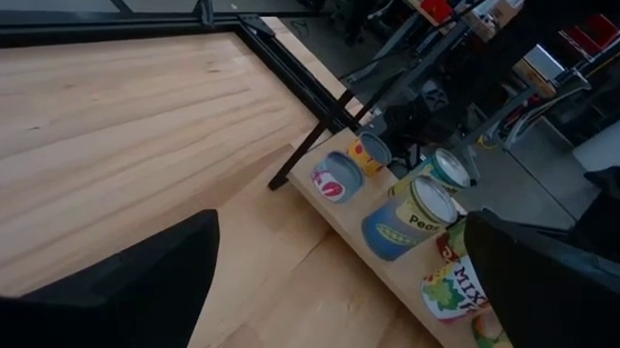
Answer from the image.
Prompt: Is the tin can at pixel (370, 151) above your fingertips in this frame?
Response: yes

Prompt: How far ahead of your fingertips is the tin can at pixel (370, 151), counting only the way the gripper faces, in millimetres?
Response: about 424 millimetres

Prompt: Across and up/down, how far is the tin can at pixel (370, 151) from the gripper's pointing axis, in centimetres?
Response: right: 6.9 centimetres, down: 10.9 centimetres

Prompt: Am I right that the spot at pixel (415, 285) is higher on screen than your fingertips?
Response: no

